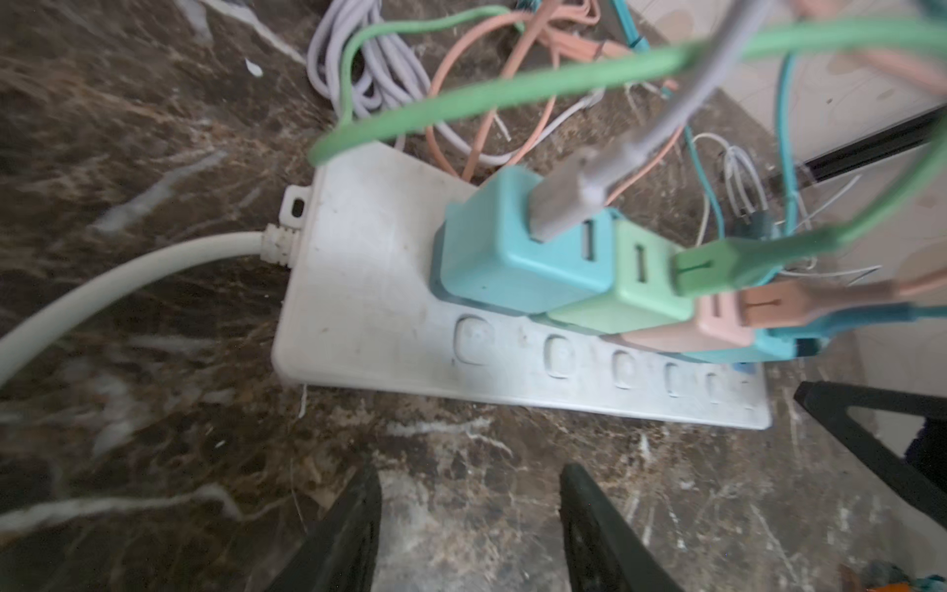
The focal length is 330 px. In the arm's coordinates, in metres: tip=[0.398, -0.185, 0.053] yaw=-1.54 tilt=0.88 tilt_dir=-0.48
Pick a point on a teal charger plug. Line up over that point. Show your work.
Teal charger plug: at (504, 270)
Spot straight below the gripper: (411, 464)
Gap right in the image ≈ -0.005 m (measured in the arm's xy plane; from this camera angle, the point appears right of the landing spot)
Gap up in the image ≈ 0.051 m
Image right, in the arm's axes = (cos(yaw), sin(yaw)) = (cos(-1.54), sin(-1.54)) = (0.031, -1.000)
Image up, in the arm's axes = (-sin(yaw), cos(yaw)) = (1.000, 0.031)
Move = gap right × image right + gap up × image up = -0.005 × (0.031, -1.000) + 0.051 × (1.000, 0.031) = (0.051, 0.007) m
Goal = tip + move = (0.398, -0.185) + (0.051, 0.007) = (0.449, -0.178) m
Distance to move = √(0.051² + 0.007²) = 0.051 m
Lined up before moving (within 0.02 m)? 0.051 ≥ 0.02, so no
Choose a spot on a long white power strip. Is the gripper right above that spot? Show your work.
Long white power strip: at (366, 331)
Spot straight below the gripper: (411, 464)
Gap right in the image ≈ -0.029 m
Gap up in the image ≈ 0.041 m
Image right, in the arm's axes = (cos(yaw), sin(yaw)) = (cos(-1.54), sin(-1.54)) = (0.031, -1.000)
Image up, in the arm's axes = (-sin(yaw), cos(yaw)) = (1.000, 0.031)
Move = gap right × image right + gap up × image up = -0.029 × (0.031, -1.000) + 0.041 × (1.000, 0.031) = (0.040, 0.030) m
Goal = tip + move = (0.398, -0.185) + (0.040, 0.030) = (0.438, -0.155) m
Distance to move = √(0.040² + 0.030²) = 0.050 m
Lined up (within 0.02 m)? 0.050 ≥ 0.02, so no
